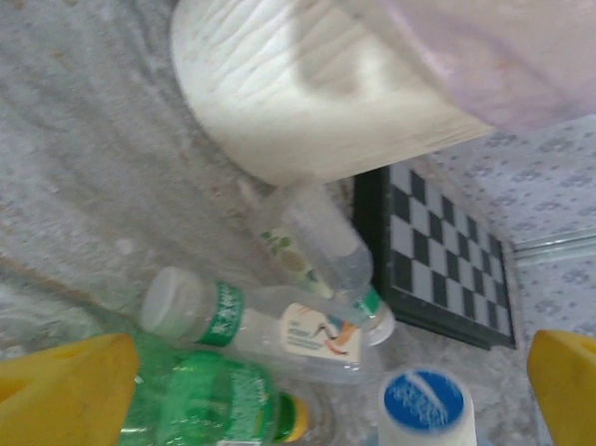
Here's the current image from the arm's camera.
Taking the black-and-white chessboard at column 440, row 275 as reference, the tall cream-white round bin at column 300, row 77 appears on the left side in the photo.
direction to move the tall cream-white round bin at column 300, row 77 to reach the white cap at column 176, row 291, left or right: left
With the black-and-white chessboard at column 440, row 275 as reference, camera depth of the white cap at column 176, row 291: closer.
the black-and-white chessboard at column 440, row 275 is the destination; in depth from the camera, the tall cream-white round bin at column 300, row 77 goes farther
